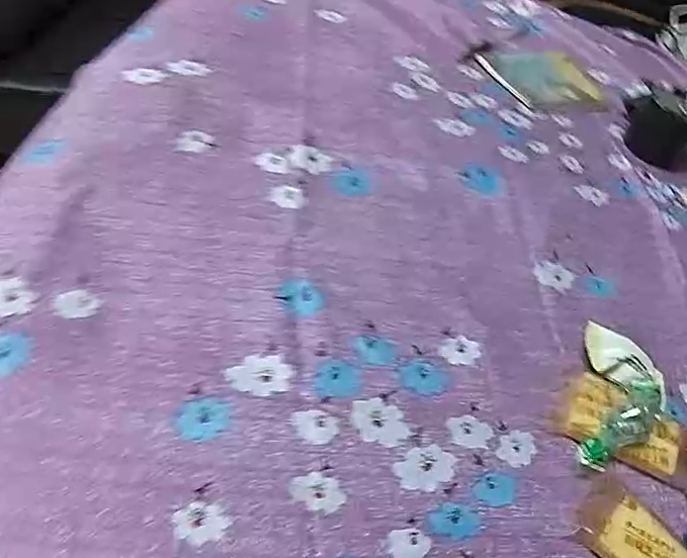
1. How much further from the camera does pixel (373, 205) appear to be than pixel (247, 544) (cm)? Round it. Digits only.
14
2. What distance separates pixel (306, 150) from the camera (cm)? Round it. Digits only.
38
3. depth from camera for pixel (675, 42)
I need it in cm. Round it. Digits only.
130
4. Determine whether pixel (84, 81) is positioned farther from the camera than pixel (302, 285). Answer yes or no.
Yes
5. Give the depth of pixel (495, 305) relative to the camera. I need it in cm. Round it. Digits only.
33
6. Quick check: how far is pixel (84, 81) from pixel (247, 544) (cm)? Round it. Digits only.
32
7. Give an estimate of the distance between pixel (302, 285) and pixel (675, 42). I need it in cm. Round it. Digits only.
141
